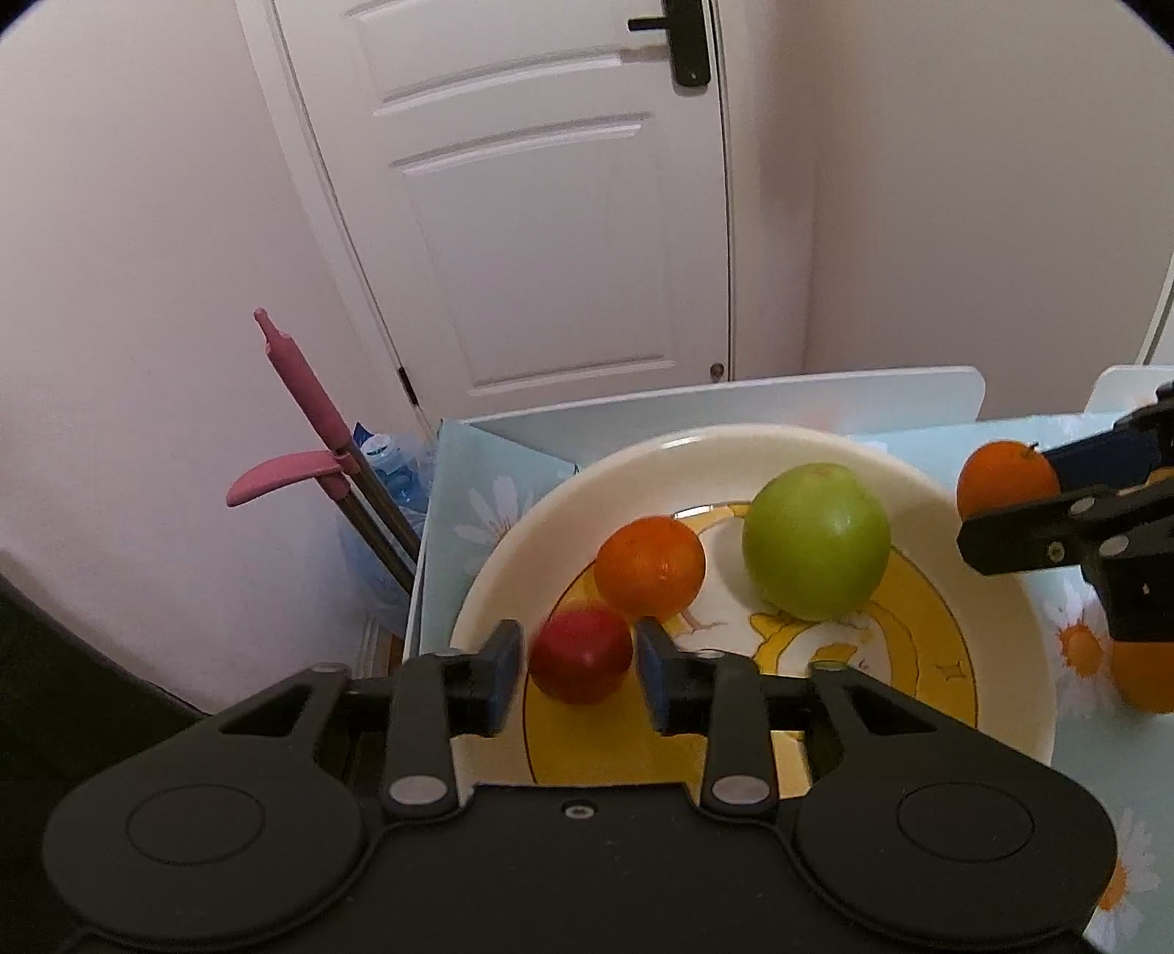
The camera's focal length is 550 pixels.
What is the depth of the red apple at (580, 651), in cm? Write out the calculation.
Real size ≈ 2.9 cm
Opposite edges: (580, 606), (580, 704)
Size in pixels = 704 - 606 = 98 px
Depth = focal length * real size / size in pixels = 550 * 2.9 / 98 = 16.3 cm
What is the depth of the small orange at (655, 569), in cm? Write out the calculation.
Real size ≈ 3.6 cm
Opposite edges: (606, 540), (696, 594)
Size in pixels = sqrt((696 - 606)^2 + (594 - 540)^2) = 105 px
Depth = focal length * real size / size in pixels = 550 * 3.6 / 105 = 18.9 cm
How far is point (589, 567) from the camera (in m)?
0.21
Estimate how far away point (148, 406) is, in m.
0.50
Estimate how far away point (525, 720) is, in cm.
17.4
